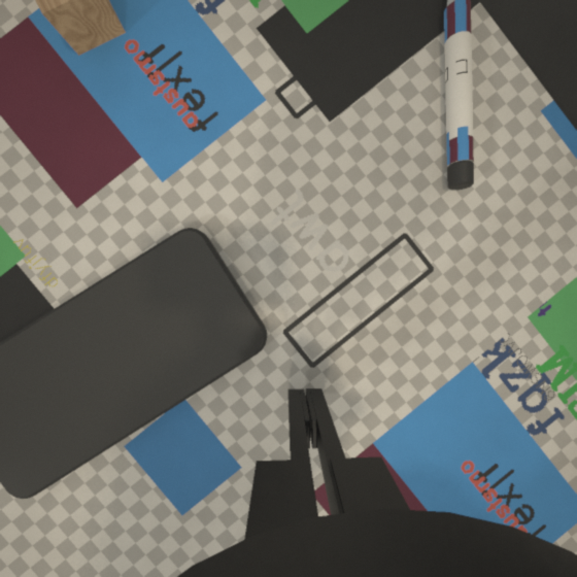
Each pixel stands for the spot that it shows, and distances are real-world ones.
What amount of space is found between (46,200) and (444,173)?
217 mm

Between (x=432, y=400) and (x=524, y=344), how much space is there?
0.201ft

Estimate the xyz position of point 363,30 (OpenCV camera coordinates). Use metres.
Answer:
(0.041, -0.141, 0.166)

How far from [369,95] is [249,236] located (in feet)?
0.333

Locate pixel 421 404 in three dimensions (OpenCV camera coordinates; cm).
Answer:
(7.5, 6.5, 17.1)

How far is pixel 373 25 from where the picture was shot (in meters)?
0.166

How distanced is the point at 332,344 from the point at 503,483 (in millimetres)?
126

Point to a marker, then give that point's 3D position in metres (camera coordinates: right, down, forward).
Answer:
(459,95), at (0.088, -0.099, 0.157)

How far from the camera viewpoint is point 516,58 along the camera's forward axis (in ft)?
0.554

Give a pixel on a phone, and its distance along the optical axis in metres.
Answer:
(120,359), 0.157 metres

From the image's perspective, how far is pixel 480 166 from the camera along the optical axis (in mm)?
169

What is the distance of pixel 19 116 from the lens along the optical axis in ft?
0.531

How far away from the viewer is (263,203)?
0.166 m

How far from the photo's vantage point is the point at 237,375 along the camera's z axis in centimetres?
16.7

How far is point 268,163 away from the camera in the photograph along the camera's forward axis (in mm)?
166

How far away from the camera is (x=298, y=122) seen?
166 mm
